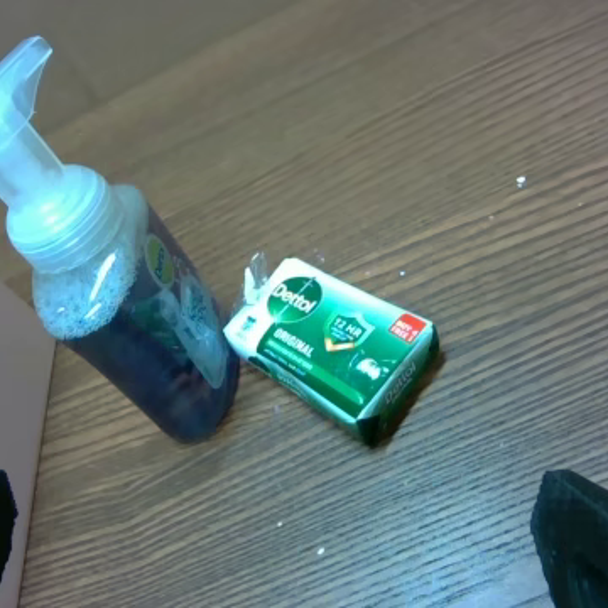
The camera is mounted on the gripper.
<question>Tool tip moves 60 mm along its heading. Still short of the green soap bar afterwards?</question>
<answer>Yes</answer>
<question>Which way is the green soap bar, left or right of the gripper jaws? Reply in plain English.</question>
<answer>Hmm, right.</answer>
